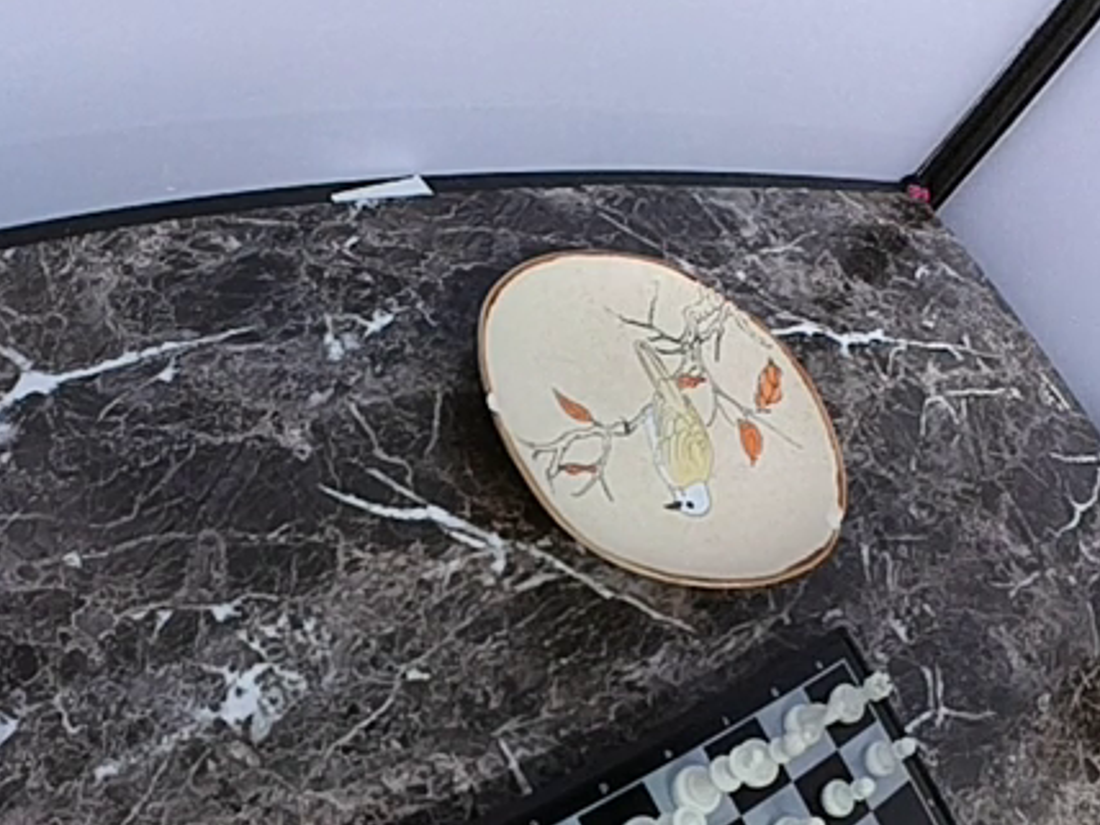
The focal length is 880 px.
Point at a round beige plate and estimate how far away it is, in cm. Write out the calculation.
Pixel: (664, 427)
Edges: (511, 273), (807, 569)
Size in pixels = √((807 - 511)² + (569 - 273)²) = 419 px
True size ≈ 19.9 cm
Depth = focal length × true size / size in pixels = 880 × 19.9 / 419 = 41.8 cm
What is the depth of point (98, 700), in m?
0.281
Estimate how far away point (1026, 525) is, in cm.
52.0
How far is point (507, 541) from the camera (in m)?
0.372
